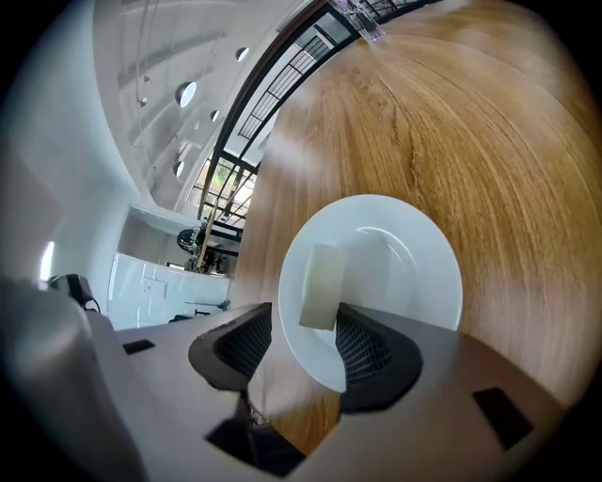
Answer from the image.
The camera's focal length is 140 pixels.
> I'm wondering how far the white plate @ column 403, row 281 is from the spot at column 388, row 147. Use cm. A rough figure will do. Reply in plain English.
The distance is about 12 cm.
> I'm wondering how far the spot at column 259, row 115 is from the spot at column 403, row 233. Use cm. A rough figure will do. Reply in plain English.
The distance is about 780 cm.
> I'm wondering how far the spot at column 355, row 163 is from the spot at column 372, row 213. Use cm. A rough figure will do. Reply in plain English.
The distance is about 7 cm.
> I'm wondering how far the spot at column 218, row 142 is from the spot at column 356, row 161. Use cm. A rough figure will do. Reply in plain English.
The distance is about 131 cm.
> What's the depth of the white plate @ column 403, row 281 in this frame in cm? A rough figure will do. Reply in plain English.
About 8 cm from the camera.
